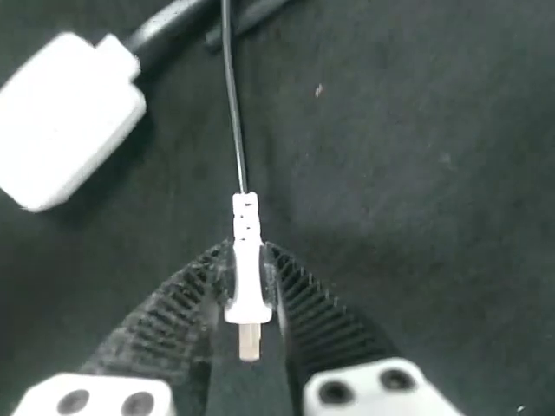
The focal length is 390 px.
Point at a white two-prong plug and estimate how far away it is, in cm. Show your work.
Pixel: (247, 311)
Edges: (248, 193), (248, 360)
Apparent size = 360 - 193 = 167 px
Real size ≈ 5.3 cm
Distance from the camera = focal length * real size / apparent size = 390 * 5.3 / 167 = 12.4 cm
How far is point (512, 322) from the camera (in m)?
0.151
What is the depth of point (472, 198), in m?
0.141
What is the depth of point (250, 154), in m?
0.136
